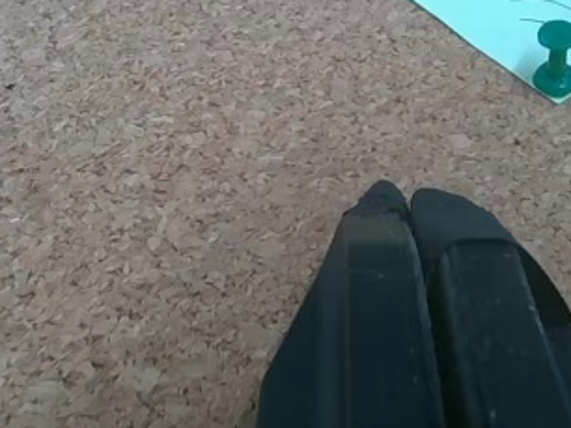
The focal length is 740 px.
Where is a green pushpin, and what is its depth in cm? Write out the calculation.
Location: (558, 60)
Edges: (555, 21), (555, 98)
Size in pixels = 98 - 21 = 77 px
Actual size: about 1.4 cm
Distance = focal length * actual size / size in pixels = 740 * 1.4 / 77 = 13.5 cm
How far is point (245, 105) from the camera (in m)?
0.124
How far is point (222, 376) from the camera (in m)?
0.092
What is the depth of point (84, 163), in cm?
11.3
